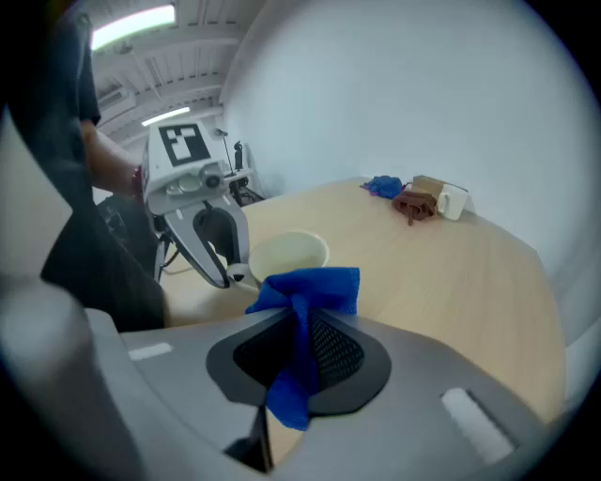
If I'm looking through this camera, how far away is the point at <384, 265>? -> 0.242 m, roughly.
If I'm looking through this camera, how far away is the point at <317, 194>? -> 0.565 m, roughly.
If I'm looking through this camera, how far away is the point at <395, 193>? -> 0.482 m, roughly.
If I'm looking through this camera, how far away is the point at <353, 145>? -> 0.755 m, roughly.
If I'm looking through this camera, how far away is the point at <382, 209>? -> 0.427 m, roughly.
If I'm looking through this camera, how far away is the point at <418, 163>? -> 0.499 m, roughly.
